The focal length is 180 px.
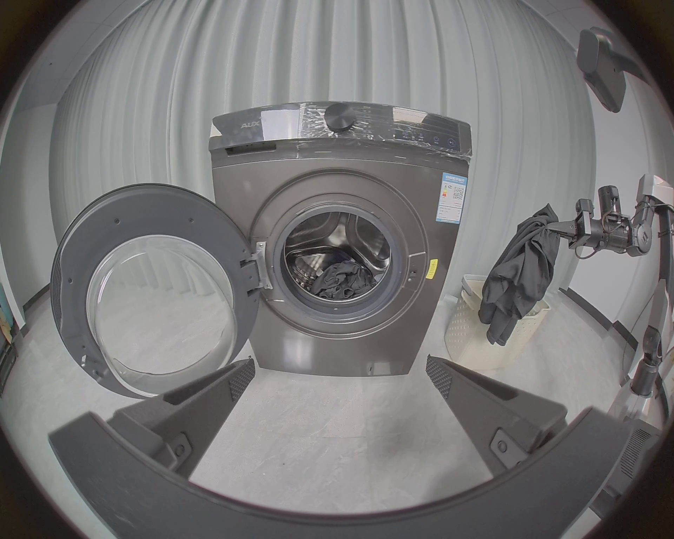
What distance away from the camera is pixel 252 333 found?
21.85 inches

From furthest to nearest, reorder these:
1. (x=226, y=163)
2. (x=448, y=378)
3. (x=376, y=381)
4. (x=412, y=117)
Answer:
(x=376, y=381) > (x=226, y=163) > (x=412, y=117) > (x=448, y=378)

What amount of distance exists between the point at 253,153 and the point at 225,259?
0.762 ft

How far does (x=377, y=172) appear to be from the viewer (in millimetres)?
341

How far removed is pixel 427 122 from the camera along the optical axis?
0.939ft

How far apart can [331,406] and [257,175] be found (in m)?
0.728

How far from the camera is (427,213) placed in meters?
0.374

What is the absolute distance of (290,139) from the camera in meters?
0.307

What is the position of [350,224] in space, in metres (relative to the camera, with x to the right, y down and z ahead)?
(0.055, -0.165, 0.681)

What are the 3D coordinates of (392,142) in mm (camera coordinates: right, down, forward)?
(110, -247, 305)

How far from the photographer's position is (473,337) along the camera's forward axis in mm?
572

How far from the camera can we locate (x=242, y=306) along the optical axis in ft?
1.318

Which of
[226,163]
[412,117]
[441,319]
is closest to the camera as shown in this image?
[412,117]

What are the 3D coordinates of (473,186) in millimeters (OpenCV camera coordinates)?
(769, -459, 818)

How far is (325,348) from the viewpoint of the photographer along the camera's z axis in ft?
1.864

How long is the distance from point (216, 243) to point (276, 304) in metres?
0.252

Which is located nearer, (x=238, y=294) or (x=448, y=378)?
(x=448, y=378)

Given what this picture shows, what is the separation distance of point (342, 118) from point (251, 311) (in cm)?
47.2

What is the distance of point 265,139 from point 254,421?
80.4 cm

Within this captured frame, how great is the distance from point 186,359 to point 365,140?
0.603 metres

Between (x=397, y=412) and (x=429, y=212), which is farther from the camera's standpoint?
(x=397, y=412)

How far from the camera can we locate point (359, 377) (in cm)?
65.4

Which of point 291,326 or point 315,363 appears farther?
point 315,363
